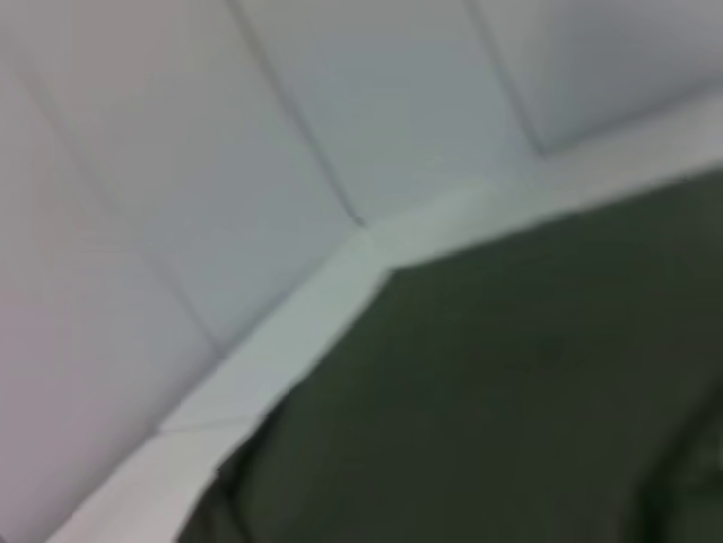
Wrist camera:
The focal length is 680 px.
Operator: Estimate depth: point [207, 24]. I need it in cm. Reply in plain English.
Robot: The distance from the camera to point [207, 24] is 124.1 centimeters.
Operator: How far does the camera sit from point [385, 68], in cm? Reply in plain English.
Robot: Looking through the camera, point [385, 68] is about 116.5 centimeters away.
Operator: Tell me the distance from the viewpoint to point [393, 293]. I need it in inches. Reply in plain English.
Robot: Point [393, 293] sits 34.3 inches from the camera.
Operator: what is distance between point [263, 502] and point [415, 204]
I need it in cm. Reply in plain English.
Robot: The real-world distance between point [263, 502] and point [415, 204] is approximately 72.6 centimeters.
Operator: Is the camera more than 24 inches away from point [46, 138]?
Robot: Yes.
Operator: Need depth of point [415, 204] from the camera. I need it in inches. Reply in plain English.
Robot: In this image, the depth of point [415, 204] is roughly 48.4 inches.
